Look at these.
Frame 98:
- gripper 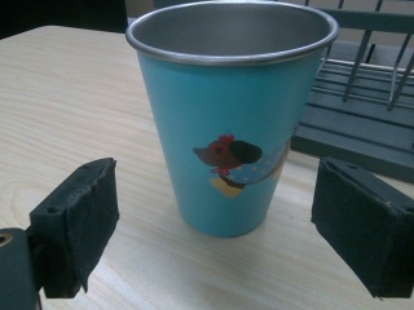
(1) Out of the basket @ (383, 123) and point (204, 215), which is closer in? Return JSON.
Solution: {"result": "point (204, 215)"}
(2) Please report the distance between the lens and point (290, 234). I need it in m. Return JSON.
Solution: {"result_m": 0.171}
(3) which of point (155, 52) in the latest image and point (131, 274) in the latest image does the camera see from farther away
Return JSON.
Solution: {"result": "point (131, 274) in the latest image"}
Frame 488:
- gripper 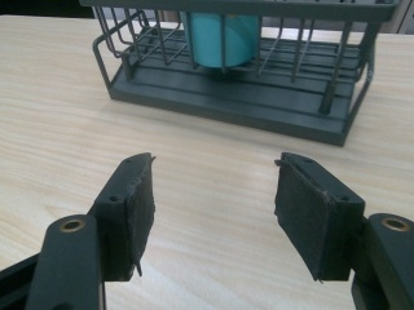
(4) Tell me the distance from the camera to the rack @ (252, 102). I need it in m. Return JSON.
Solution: {"result_m": 0.248}
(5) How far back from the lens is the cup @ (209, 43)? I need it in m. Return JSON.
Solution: {"result_m": 0.226}
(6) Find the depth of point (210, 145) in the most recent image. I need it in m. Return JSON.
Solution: {"result_m": 0.241}
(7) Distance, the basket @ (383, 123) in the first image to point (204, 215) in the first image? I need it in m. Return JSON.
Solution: {"result_m": 0.157}
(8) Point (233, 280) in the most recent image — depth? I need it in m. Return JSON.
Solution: {"result_m": 0.163}
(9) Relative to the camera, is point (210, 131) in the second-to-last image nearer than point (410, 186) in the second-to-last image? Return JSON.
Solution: {"result": true}
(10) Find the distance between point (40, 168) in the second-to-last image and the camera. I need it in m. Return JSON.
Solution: {"result_m": 0.218}
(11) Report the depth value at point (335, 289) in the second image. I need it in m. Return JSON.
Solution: {"result_m": 0.157}
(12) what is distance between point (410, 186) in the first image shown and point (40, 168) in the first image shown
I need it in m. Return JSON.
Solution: {"result_m": 0.275}
